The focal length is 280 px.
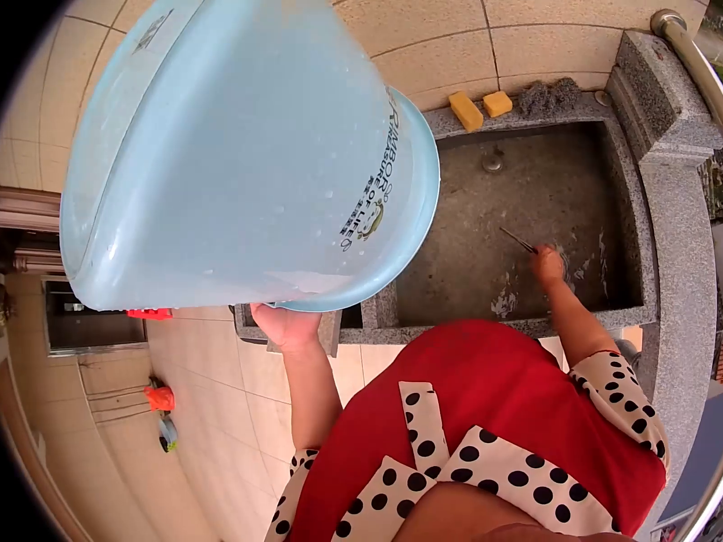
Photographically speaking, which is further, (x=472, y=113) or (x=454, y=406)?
(x=472, y=113)

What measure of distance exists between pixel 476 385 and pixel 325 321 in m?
0.488

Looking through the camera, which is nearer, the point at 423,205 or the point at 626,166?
the point at 423,205

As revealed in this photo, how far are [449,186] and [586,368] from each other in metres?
0.620

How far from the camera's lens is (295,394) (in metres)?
0.347

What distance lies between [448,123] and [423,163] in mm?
390

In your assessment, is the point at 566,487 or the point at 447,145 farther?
the point at 447,145

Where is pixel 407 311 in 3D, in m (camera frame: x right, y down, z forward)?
(0.126, 0.111, 0.754)

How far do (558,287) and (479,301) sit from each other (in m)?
0.254

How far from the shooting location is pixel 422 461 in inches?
7.59

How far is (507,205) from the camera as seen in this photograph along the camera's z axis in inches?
26.32

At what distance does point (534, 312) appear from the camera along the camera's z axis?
2.009ft

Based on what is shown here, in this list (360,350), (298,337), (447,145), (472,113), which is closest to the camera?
(298,337)

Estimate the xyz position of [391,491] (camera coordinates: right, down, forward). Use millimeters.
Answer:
(17, 178, 173)

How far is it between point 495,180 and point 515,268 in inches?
10.17

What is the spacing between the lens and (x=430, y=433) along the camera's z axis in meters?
0.216

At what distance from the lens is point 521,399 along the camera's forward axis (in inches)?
8.41

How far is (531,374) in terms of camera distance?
243 millimetres

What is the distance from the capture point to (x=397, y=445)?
0.221 meters

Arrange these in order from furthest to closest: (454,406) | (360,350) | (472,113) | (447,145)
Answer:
(360,350) > (447,145) > (472,113) > (454,406)

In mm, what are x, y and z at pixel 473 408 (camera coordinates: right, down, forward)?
(101, 130, 223)

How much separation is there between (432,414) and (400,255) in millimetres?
169

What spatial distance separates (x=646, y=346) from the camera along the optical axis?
14.08 inches
